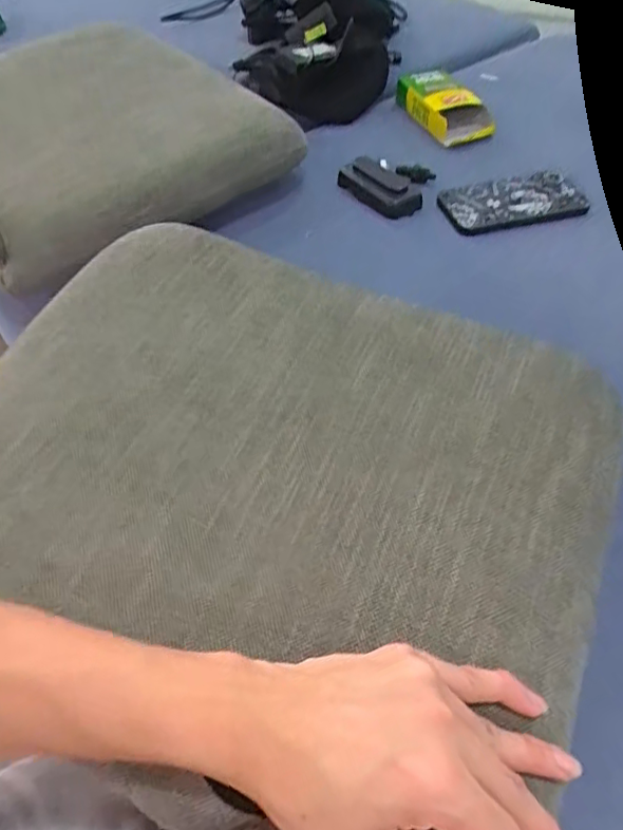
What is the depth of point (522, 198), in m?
0.683
